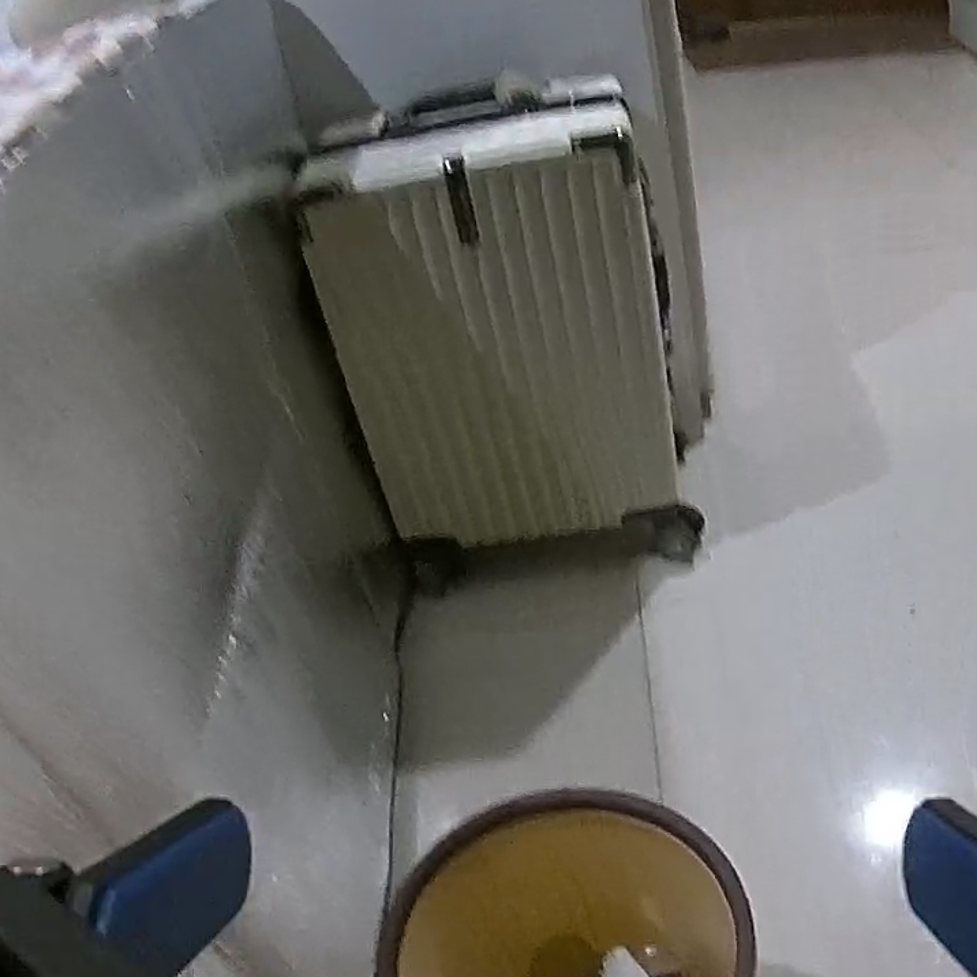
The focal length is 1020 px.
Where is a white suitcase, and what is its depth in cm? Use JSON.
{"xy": [483, 259], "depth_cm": 95.5}
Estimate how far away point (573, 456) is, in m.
1.13
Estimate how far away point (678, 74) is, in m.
1.09
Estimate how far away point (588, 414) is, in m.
1.09
